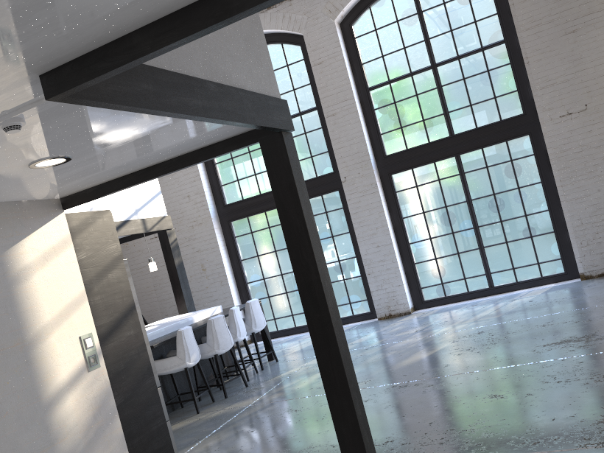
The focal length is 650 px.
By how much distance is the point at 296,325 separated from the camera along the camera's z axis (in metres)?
11.4

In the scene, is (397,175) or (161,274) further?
(161,274)

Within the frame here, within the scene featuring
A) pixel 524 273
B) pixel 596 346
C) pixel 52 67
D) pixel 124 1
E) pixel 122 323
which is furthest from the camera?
pixel 524 273

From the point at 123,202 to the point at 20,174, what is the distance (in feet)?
16.9

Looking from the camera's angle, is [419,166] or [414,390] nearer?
[414,390]

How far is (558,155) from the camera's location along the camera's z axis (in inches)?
367

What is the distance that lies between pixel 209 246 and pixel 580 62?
644 cm

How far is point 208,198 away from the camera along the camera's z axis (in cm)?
1153

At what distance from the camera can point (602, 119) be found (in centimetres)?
910

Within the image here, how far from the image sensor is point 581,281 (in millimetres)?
9299

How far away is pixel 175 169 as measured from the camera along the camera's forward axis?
4.28 metres

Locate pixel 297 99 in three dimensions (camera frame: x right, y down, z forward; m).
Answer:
(-0.07, -2.13, 11.02)

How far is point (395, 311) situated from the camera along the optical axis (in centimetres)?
1036

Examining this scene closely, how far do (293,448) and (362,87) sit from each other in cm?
688

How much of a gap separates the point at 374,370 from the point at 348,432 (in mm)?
3192

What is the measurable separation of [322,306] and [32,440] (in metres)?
1.96

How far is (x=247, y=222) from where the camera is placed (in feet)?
37.9

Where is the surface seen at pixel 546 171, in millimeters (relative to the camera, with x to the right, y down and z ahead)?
(3525, -782, 9643)

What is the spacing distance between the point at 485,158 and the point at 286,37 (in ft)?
12.5

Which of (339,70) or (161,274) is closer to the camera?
(339,70)

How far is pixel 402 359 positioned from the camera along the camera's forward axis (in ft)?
23.6

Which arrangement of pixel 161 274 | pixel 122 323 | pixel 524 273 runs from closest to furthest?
pixel 122 323 → pixel 524 273 → pixel 161 274

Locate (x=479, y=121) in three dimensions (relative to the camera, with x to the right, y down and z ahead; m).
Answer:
(2.66, -1.57, 9.99)
